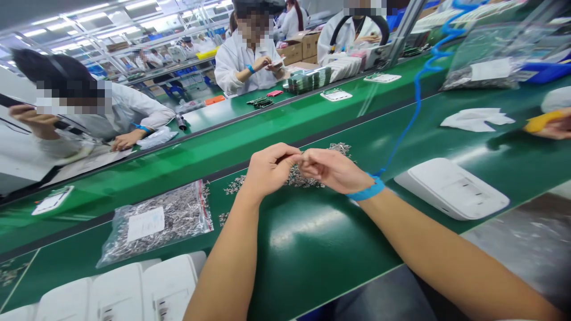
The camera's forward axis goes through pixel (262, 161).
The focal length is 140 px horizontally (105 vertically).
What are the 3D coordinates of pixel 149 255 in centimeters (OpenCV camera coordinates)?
(-24.7, 27.4, 30.8)

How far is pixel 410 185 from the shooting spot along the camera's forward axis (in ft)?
0.92

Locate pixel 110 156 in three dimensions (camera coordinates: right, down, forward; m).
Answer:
(-0.737, -0.027, 0.682)

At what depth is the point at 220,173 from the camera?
429 mm

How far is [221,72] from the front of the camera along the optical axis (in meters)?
0.79

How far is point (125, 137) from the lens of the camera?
692 mm

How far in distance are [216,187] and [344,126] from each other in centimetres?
50.7

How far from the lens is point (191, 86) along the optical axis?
146.30 inches

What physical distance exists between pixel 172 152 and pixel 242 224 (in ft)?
2.29

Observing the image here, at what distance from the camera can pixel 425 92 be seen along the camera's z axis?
523 mm

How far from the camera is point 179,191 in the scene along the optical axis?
1.307 feet

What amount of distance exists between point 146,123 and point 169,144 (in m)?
0.26

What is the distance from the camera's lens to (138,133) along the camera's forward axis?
2.341 feet

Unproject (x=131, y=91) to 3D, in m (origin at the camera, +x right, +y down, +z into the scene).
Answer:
(-0.671, -0.475, 0.723)

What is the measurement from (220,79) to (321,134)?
29.20 inches

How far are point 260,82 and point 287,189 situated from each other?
0.95 m

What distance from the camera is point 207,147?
2.172 ft
